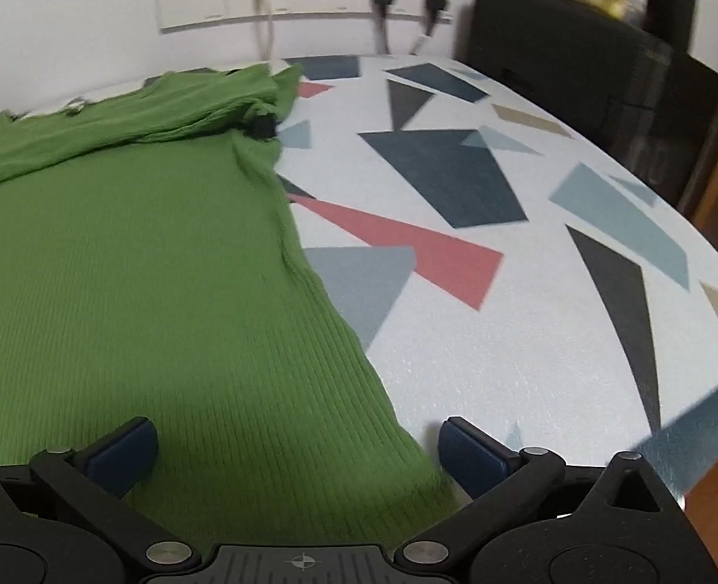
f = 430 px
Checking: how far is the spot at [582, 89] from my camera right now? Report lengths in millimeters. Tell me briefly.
Roughly 430 mm.
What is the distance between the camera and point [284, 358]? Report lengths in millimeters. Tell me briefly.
About 175 mm.
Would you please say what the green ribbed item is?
A piece of clothing
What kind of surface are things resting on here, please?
A white surface with colourful geometric shapes
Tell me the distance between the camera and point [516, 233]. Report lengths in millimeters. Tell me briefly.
265 mm or so.
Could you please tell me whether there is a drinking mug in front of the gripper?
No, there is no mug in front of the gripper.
